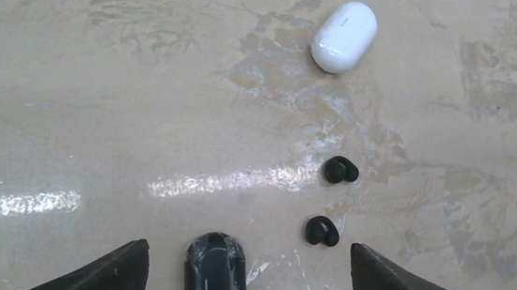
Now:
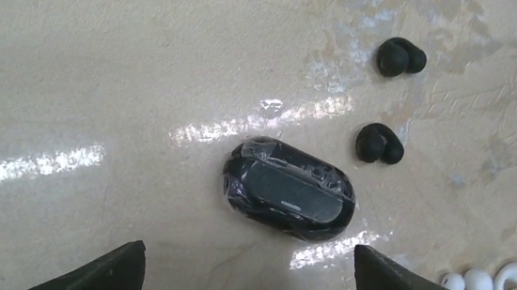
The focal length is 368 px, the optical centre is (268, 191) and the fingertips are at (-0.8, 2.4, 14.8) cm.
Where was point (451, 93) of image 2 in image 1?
[377, 197]
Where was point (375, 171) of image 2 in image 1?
[318, 250]
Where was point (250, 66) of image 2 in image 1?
[233, 169]
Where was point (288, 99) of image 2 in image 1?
[258, 193]
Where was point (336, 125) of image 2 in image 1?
[292, 214]
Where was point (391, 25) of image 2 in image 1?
[336, 146]
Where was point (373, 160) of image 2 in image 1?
[316, 243]
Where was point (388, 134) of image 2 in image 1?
[329, 224]
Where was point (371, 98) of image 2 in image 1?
[319, 197]
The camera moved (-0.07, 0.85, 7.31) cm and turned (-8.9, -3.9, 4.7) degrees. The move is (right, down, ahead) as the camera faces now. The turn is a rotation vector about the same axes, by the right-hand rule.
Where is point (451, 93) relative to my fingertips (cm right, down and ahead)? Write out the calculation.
Same point in image 1: (377, 197)
Lens distortion: small
With the camera's turn undone = (377, 197) rotated by (8.9, 3.9, -4.7) degrees = (404, 129)
Disparity in x = 404 - 451 = -47 px
Pixels from centre = 404 - 268 = 136 px
Depth = (focal length × move right - pixels from centre × move ahead) / disparity = (368 × (-0.07) - 136 × 7.31) / (-47) = (-25.76 - 994.16) / (-47) = -1019.92 / (-47) = 21.7 cm
Right of the camera ≈ 10.9 cm
Down from the camera ≈ -5.9 cm
Offset = (right, down, depth) - fingertips = (10.9, -5.9, 21.7) - (-0.8, 2.4, 14.8) = (11.7, -8.3, 6.9) cm
Between the fingers? no
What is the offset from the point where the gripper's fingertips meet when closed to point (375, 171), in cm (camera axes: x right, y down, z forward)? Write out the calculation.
Same point in image 1: (318, 250)
Lens distortion: small
With the camera's turn undone = (318, 250) rotated by (8.9, 3.9, -4.7) degrees = (345, 187)
Disparity in x = 345 - 375 = -30 px
Pixels from centre = 345 - 268 = 77 px
Depth = (focal length × move right - pixels from centre × move ahead) / disparity = (368 × (-0.07) - 77 × 7.31) / (-30) = (-25.76 - 562.87) / (-30) = -588.63 / (-30) = 19.6 cm
Right of the camera = (x - centre x) × depth / focal length = (375 - 268) × 19.6 / 368 = 5.7 cm
Down from the camera = (y - centre y) × depth / focal length = (171 - 191) × 19.6 / 368 = -1.1 cm
Offset = (right, down, depth) - fingertips = (5.7, -1.1, 19.6) - (-0.8, 2.4, 14.8) = (6.5, -3.5, 4.8) cm
Between the fingers? no
